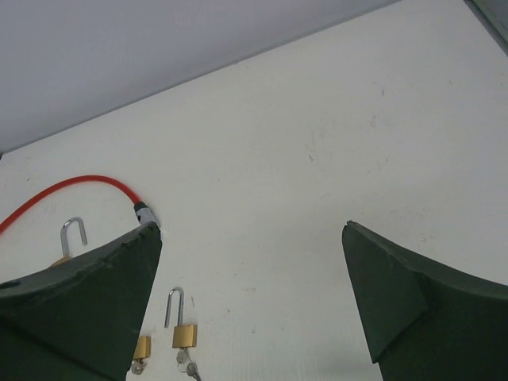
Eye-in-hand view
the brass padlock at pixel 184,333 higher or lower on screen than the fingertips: lower
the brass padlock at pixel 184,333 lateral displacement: 9 centimetres left
